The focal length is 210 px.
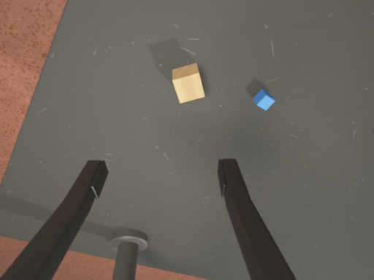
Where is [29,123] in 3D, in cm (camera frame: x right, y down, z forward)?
(-21.7, -2.3, 28.9)

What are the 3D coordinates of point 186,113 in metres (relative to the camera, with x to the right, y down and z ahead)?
(-0.001, -0.037, 0.292)

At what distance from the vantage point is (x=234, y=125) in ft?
1.017

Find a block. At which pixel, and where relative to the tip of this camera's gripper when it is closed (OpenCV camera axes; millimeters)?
(263, 99), offset (112, -67, 139)

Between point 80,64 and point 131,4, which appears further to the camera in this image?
point 80,64

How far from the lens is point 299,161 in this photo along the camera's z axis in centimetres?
37.1

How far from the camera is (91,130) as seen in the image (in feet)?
0.990

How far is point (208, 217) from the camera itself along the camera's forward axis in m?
0.478

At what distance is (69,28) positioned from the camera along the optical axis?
0.216 m

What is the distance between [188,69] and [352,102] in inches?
9.44

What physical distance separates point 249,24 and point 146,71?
12.6 cm

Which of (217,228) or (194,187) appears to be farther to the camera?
(217,228)

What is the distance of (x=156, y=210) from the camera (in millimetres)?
449

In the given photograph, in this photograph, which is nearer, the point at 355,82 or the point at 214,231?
the point at 355,82

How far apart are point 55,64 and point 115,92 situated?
0.070 meters

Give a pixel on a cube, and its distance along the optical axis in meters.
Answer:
[187,83], 0.231 meters

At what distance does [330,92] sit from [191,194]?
0.947 ft

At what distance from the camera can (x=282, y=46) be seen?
0.241 meters

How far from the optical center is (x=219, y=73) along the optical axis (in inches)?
10.12
